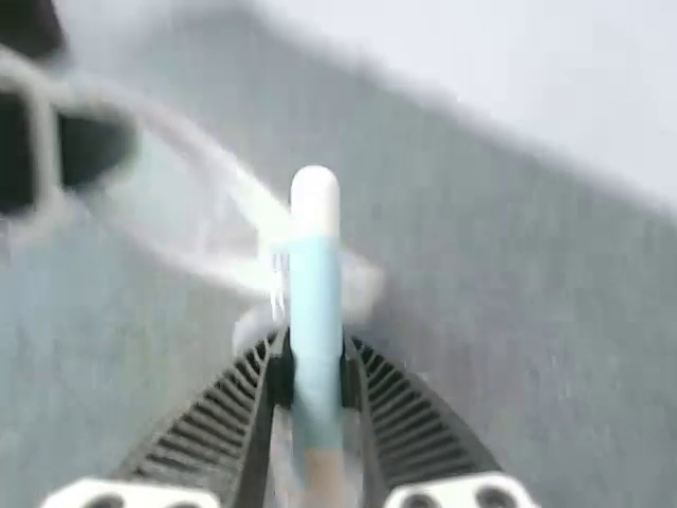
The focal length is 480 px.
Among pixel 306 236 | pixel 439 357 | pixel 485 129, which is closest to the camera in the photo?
pixel 306 236

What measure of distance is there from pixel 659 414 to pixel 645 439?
22 mm

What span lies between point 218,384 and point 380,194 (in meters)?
0.334

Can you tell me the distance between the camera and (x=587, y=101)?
0.396 metres

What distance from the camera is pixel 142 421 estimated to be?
29.8cm

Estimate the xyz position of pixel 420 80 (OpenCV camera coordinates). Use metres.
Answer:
(0.080, -0.189, 0.522)

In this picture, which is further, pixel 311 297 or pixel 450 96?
pixel 450 96

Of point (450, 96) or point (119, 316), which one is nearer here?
point (119, 316)

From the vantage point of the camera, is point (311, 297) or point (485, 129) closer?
point (311, 297)

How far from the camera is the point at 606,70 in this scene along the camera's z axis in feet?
1.221

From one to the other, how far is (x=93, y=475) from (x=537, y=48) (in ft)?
1.478

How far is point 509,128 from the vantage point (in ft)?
1.518

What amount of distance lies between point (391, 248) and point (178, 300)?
16.9 centimetres

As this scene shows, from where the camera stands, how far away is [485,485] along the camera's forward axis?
3.01 inches

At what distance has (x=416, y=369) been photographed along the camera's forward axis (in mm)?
318

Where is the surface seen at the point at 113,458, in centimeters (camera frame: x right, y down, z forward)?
(-13.8, 12.1, 28.4)

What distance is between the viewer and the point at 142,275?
1.205 ft

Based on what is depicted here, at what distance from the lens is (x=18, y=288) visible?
360 mm

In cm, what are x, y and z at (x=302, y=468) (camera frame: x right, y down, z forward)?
(-1.2, 5.5, 12.3)

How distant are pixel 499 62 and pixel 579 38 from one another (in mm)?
78

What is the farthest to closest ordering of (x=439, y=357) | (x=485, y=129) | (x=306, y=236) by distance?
(x=485, y=129), (x=439, y=357), (x=306, y=236)

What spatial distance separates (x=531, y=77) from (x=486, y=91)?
0.171 feet

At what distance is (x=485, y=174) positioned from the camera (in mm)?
439
